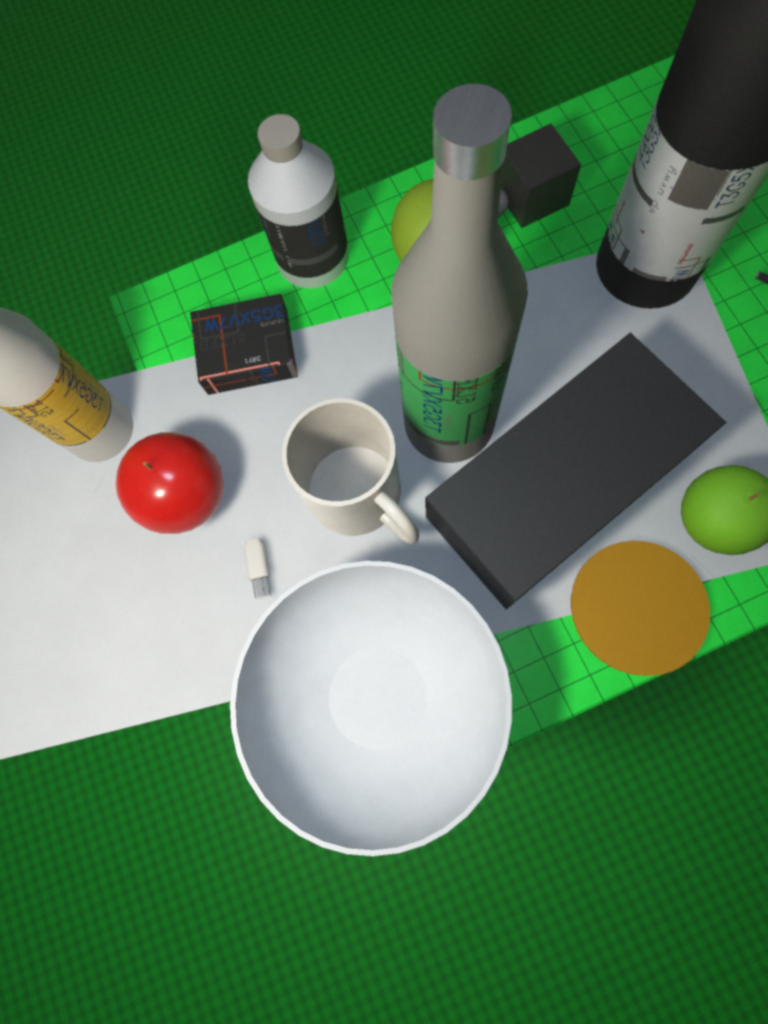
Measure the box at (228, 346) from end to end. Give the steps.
Real size ≈ 8.2 cm
Edge pixels: (195, 353), (291, 335)
Size in the image = sqrt((291 - 195)^2 + (353 - 335)^2) = 98 px
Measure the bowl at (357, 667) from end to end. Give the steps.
Real size ≈ 18.2 cm
Edge pixels: (325, 570), (417, 846)
Size in the image = sqrt((417 - 325)^2 + (846 - 570)^2) = 291 px
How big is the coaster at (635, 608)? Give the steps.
Real size ≈ 10.2 cm
Edge pixels: (571, 608), (709, 608)
Size in the image = 709 - 571 = 138 px
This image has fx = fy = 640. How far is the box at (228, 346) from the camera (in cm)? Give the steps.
Depth = focal length * real size / size in the image = 640 * 8.2 / 98 = 53.6 cm
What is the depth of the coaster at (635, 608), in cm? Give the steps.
Depth = focal length * real size / size in the image = 640 * 10.2 / 138 = 47.3 cm
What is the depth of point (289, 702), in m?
0.471
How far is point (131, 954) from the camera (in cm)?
106.2
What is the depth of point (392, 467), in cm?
43.5
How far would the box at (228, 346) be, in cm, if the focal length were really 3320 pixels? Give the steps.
Depth = focal length * real size / size in the image = 3320 * 8.2 / 98 = 277.8 cm
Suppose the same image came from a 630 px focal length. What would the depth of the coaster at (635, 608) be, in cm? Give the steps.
Depth = focal length * real size / size in the image = 630 * 10.2 / 138 = 46.6 cm
